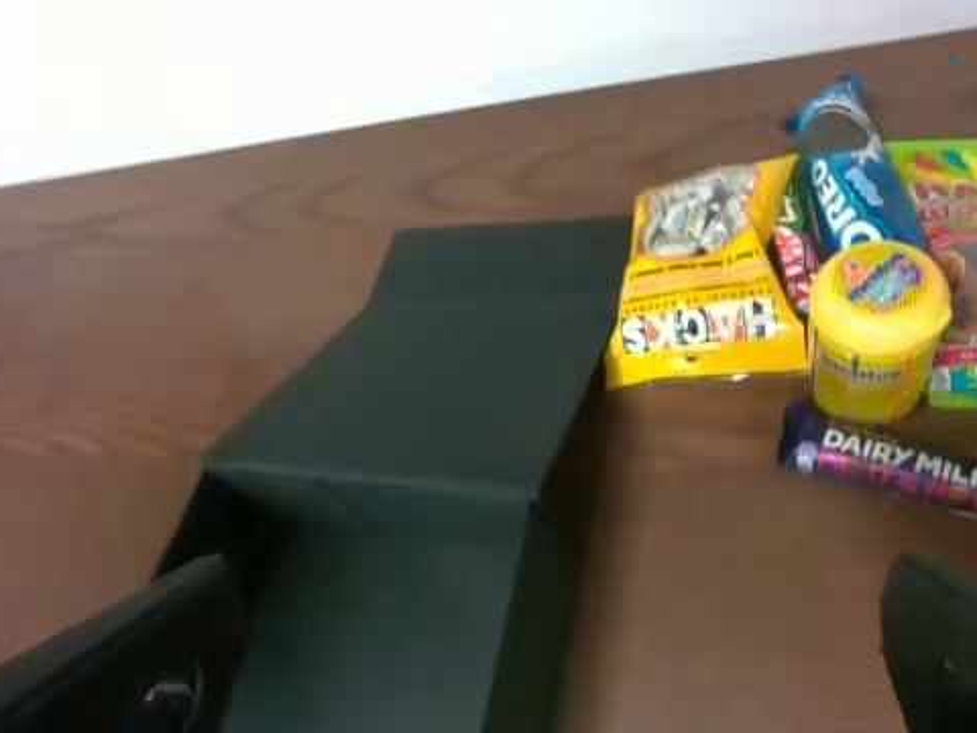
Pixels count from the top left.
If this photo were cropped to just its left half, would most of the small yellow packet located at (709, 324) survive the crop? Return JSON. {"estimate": "no"}
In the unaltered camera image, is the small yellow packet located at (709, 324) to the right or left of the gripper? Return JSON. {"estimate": "right"}
